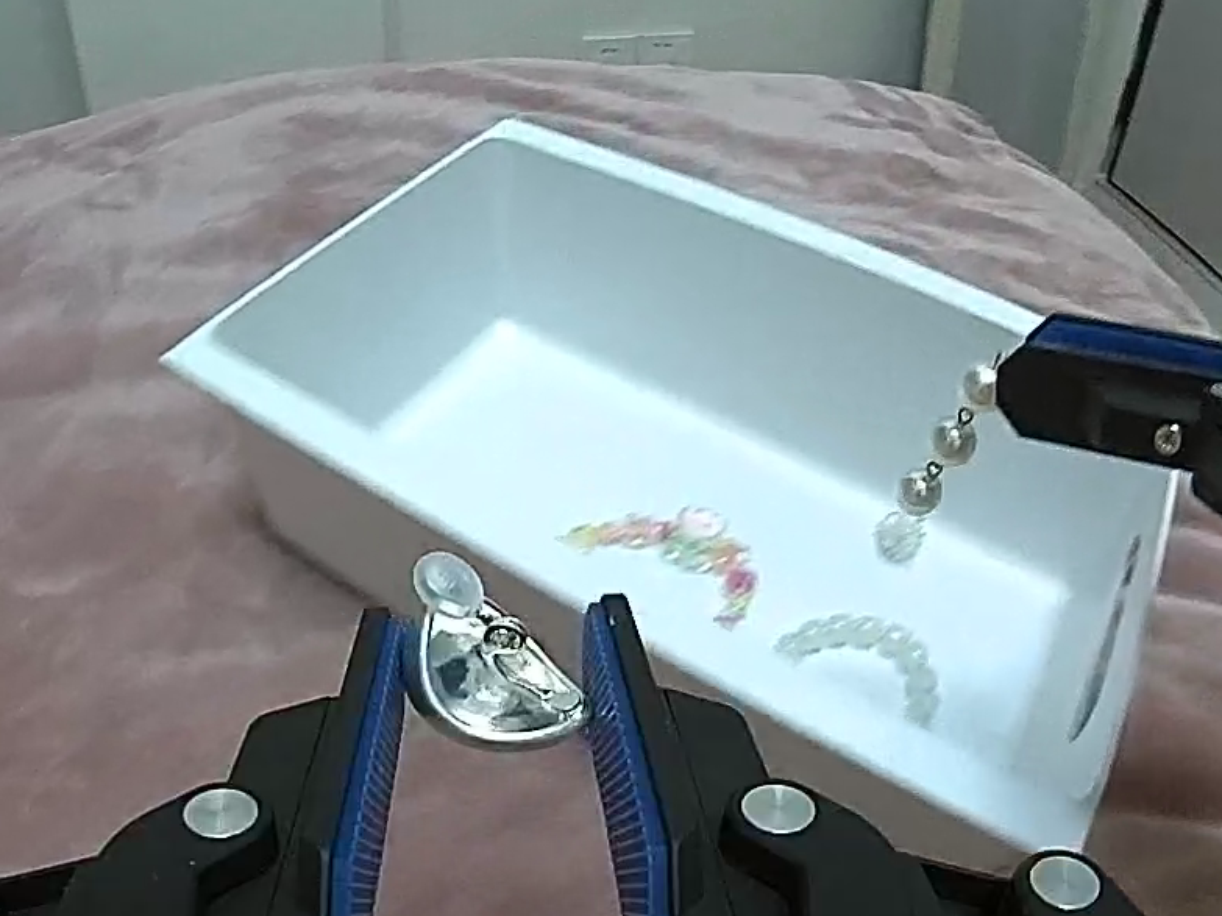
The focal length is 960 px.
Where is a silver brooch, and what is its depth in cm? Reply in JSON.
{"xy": [490, 679], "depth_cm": 11.3}
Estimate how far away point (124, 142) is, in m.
0.585
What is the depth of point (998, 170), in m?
0.501
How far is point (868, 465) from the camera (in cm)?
35.5
